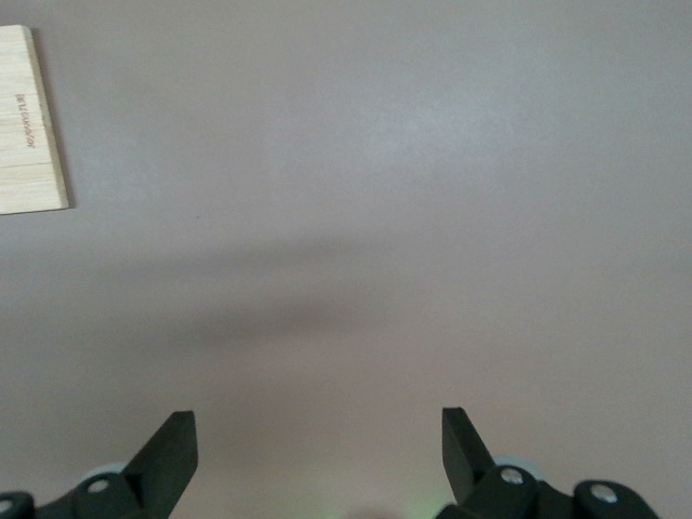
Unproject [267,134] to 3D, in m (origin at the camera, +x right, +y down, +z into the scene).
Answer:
(-0.109, -0.171, 0.564)

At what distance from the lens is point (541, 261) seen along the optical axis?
1.915ft

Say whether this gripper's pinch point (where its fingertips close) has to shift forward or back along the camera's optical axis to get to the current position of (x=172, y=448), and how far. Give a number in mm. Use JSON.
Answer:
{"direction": "back", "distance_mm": 35}

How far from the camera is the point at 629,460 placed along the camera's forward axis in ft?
2.102

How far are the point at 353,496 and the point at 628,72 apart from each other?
729 mm

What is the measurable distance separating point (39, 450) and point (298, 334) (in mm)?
481

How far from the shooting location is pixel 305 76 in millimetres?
547

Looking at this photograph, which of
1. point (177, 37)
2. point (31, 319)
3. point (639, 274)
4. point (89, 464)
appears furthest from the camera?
point (89, 464)

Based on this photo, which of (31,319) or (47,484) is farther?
(47,484)

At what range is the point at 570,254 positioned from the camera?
1.903ft

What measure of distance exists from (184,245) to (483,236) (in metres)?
0.424

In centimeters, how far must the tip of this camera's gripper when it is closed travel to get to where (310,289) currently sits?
44.5

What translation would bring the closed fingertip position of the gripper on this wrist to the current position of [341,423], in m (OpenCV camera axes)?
(-0.001, 0.192, 0.484)

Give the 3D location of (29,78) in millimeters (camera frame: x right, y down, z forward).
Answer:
(-415, -238, 540)

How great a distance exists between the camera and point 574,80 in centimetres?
53.4

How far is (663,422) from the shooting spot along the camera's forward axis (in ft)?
2.051

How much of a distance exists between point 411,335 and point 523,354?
0.168m

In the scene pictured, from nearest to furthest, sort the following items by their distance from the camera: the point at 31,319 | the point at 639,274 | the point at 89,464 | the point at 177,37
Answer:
the point at 177,37 → the point at 639,274 → the point at 31,319 → the point at 89,464

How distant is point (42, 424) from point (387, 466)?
56.0 centimetres

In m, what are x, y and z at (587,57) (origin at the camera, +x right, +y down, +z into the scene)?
(0.304, -0.259, 0.528)

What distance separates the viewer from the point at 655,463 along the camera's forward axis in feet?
2.099

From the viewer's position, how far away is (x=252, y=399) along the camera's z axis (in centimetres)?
64.6

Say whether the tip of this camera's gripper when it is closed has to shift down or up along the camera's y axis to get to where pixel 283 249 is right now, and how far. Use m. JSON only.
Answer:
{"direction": "up", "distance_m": 0.077}

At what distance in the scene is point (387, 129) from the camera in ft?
1.824

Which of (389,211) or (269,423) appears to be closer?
(389,211)

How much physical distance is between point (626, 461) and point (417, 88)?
0.641 meters
